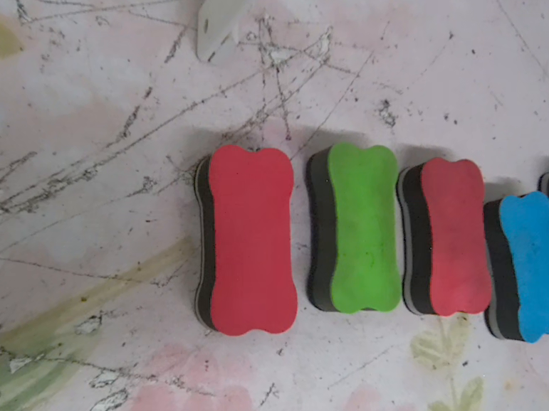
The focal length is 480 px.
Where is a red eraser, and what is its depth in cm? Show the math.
Pixel: (246, 183)
Edges: (245, 150), (247, 331)
Size in the image = sqrt((247 - 245)**2 + (331 - 150)**2) = 181 px
Actual size ~ 6.8 cm
Depth = focal length * actual size / size in the image = 480 * 6.8 / 181 = 18.0 cm
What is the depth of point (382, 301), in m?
0.21
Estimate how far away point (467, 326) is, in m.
0.26
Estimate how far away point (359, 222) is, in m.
0.21
